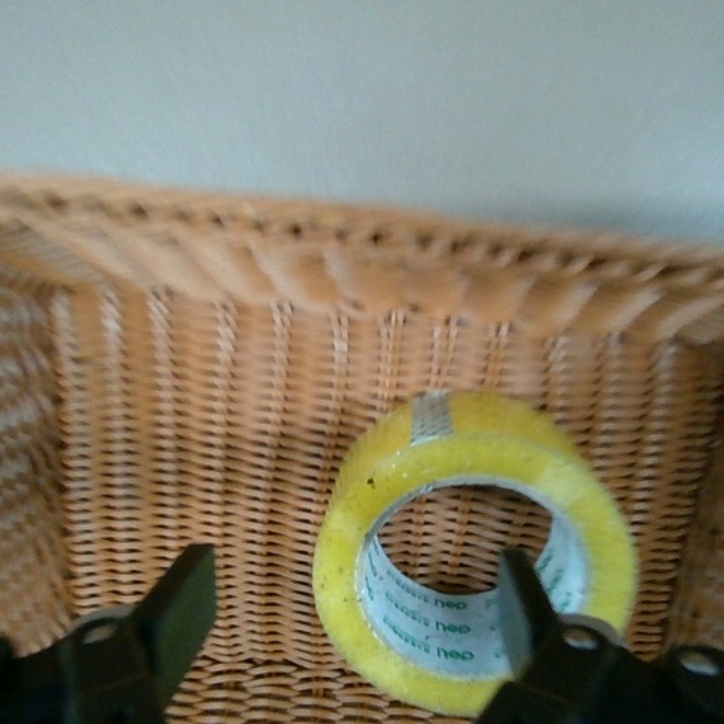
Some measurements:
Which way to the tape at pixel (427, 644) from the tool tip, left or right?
right
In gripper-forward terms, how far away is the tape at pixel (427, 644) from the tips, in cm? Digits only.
5.3
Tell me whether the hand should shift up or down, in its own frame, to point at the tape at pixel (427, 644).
down
